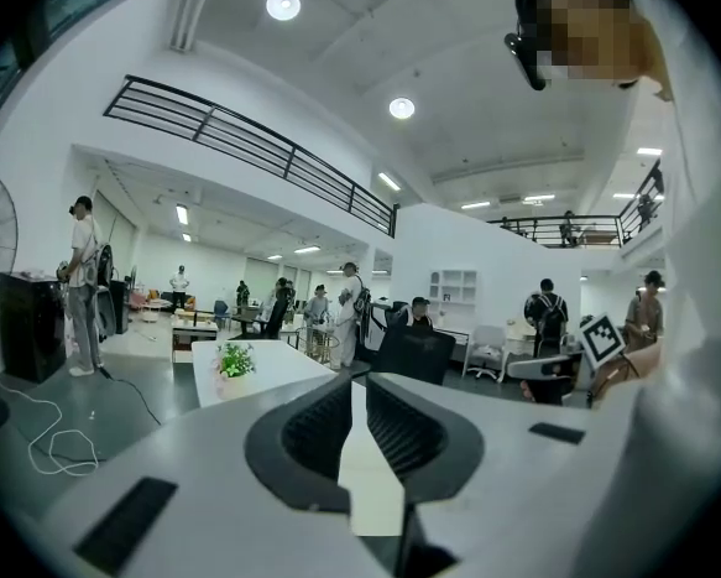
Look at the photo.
Query: Which one is more distant from the lens: the surface at (197, 264) or the surface at (224, 180)?
Result: The surface at (197, 264)
Query: Which one is more distant from the lens: the surface at (500, 322) or the surface at (494, 156)?
Result: The surface at (494, 156)
Query: Depth of the surface at (507, 292) from the viewer?
Result: About 9.6ft
Query: How far back from the lens is the surface at (327, 193)?
Result: About 11.1ft
